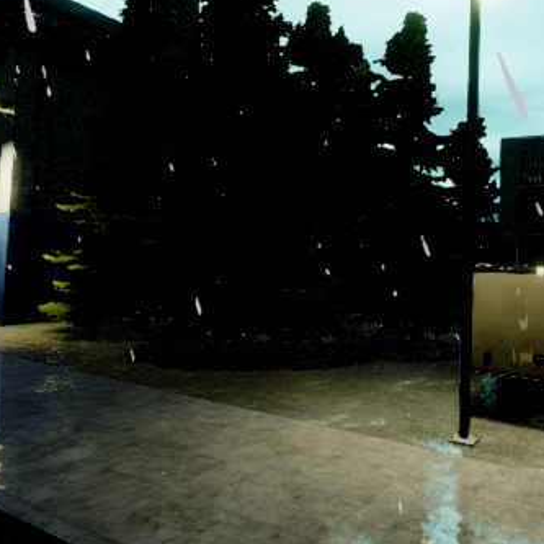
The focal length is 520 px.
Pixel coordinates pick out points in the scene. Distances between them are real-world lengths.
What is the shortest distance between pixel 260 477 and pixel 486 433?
204 inches

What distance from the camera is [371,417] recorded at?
39.7 ft

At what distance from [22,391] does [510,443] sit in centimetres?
1149

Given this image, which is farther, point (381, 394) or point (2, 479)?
point (381, 394)

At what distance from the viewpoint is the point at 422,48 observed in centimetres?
2123

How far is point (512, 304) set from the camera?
11.2 m

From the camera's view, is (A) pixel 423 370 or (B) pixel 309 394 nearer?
(B) pixel 309 394

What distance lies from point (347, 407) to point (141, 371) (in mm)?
7043

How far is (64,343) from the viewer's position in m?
22.1

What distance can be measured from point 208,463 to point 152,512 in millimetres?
1719

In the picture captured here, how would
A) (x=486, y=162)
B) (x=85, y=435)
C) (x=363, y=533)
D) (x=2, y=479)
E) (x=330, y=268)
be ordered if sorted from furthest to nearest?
(x=486, y=162) > (x=330, y=268) > (x=85, y=435) > (x=2, y=479) > (x=363, y=533)

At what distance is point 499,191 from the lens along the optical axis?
2781 cm

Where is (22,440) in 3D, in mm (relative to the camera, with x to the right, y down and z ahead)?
(-4316, 2980, 10752)

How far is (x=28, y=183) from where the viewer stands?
27.3 meters

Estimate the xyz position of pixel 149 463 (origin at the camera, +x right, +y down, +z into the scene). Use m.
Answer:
(-1.87, 3.11, 9.43)

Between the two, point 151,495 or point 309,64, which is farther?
point 309,64

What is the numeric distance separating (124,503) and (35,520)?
3.43 feet

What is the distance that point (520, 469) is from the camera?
848 cm

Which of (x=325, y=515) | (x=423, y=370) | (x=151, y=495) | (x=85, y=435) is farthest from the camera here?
(x=423, y=370)

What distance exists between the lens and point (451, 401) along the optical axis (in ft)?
43.7

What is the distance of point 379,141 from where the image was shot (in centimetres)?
2083

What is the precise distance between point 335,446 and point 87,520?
13.8 feet

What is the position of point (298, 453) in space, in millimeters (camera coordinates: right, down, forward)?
(575, 3189, 9607)
